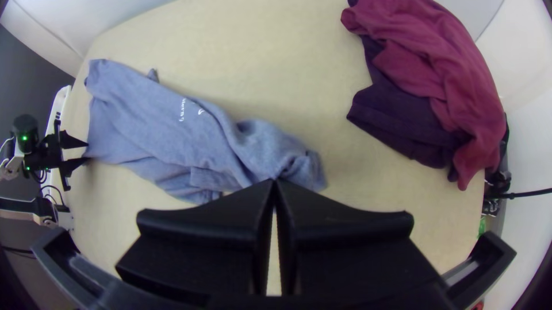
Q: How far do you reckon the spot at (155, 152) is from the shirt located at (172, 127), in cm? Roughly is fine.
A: 5 centimetres
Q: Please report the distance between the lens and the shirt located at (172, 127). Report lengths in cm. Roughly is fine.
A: 25 centimetres
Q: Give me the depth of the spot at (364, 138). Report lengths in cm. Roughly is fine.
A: 23 centimetres
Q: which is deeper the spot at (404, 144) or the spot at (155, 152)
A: the spot at (155, 152)
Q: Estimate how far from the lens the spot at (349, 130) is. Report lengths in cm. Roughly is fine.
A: 23 centimetres
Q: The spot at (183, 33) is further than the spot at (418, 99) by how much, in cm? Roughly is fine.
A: 15 centimetres
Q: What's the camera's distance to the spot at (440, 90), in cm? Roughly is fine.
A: 17 centimetres
